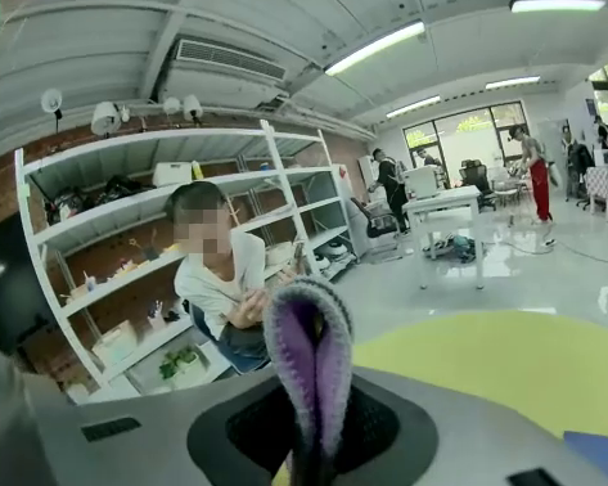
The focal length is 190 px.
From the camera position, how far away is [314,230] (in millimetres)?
3236

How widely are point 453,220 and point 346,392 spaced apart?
1.96 meters

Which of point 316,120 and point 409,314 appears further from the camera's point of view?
point 316,120

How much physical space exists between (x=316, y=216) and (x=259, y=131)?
1639 millimetres

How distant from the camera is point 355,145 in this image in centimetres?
519.7

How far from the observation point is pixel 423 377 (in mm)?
208

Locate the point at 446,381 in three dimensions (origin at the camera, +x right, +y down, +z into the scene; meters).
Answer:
(0.196, 0.186, 0.185)

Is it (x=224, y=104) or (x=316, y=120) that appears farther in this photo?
(x=316, y=120)

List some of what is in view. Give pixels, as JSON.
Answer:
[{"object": "cloth", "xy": [309, 347]}]

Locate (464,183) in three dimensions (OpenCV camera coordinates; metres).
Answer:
(4.186, -1.702, 4.126)

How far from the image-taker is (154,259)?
1185 mm

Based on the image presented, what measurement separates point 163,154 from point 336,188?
2.18 m

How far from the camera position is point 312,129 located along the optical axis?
3.78 metres

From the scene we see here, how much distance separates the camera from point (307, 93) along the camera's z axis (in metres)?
3.03

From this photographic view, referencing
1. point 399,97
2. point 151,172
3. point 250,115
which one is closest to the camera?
point 151,172

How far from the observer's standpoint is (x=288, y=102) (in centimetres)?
260.7

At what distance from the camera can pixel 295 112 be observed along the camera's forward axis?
3029mm

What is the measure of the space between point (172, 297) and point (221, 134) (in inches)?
61.38
